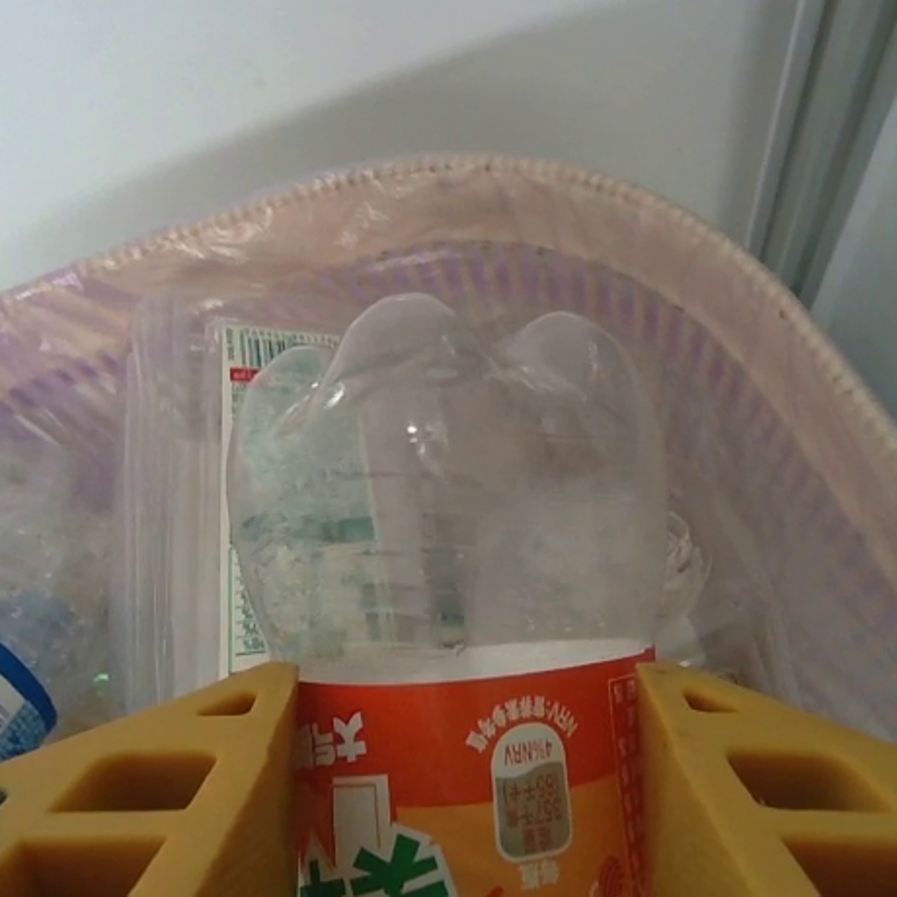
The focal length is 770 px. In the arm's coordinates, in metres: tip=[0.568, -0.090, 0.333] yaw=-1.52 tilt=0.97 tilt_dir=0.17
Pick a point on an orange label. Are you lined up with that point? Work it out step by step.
Orange label: at (496, 784)
Where the gripper would land if it went straight down: (471, 707)
Gap right in the picture ≈ 0.004 m
Gap up in the picture ≈ -0.010 m
Picture right, in the arm's axes = (cos(yaw), sin(yaw)) = (cos(-1.52), sin(-1.52)) = (0.051, -0.999)
Picture up, in the arm's axes = (-sin(yaw), cos(yaw)) = (0.999, 0.051)
Move = gap right × picture right + gap up × picture up = 0.004 × (0.051, -0.999) + (-0.010) × (0.999, 0.051) = (-0.010, -0.005) m
New position = tip + move = (0.568, -0.090) + (-0.010, -0.005) = (0.558, -0.095) m
Length of the move = √((-0.010)² + (-0.005)²) = 0.011 m
Lined up (within 0.02 m)? 0.011 < 0.02, so yes
